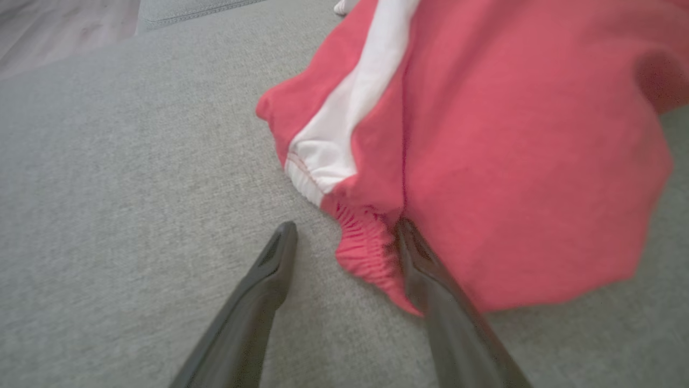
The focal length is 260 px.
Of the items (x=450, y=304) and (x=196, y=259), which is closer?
(x=450, y=304)

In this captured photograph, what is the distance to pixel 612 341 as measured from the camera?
0.267 ft

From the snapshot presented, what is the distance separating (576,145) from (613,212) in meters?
0.019

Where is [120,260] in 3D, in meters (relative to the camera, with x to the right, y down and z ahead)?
(-0.088, 0.021, 0.100)

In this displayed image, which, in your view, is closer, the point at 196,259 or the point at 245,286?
the point at 245,286

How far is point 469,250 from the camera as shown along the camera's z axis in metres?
0.080

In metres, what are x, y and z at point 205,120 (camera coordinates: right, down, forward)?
(-0.075, -0.046, 0.140)

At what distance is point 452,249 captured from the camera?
85mm

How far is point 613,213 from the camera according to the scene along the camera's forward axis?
0.065 meters

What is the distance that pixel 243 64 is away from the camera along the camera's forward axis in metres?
0.170

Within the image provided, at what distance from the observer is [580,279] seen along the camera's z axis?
0.068 metres

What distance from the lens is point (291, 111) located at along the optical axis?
0.100 m

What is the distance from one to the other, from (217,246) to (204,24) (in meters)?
0.233

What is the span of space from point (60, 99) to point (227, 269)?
201 mm

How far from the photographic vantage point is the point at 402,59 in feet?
0.283

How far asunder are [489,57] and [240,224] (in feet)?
0.348

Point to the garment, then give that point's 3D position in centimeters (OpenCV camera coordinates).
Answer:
(512, 134), at (4.9, -2.1, 7.6)

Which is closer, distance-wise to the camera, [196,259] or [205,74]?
[196,259]
